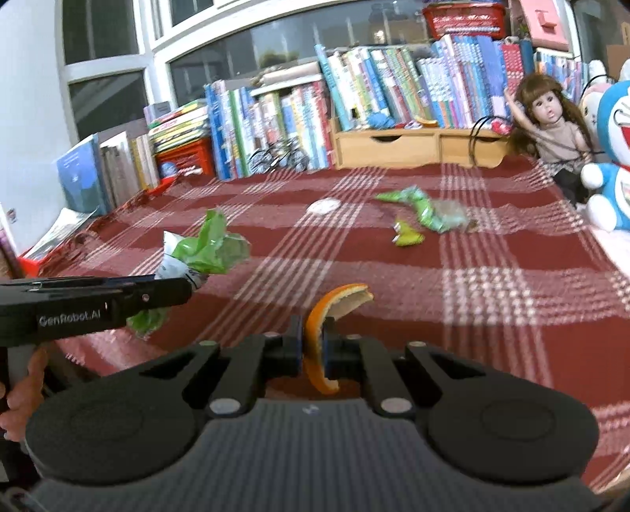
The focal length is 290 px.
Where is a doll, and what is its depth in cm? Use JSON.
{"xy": [550, 130], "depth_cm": 39.9}
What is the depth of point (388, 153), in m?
0.659
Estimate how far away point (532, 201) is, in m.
0.362
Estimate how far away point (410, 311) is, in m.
0.235
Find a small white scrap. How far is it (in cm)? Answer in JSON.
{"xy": [322, 206], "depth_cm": 46.1}
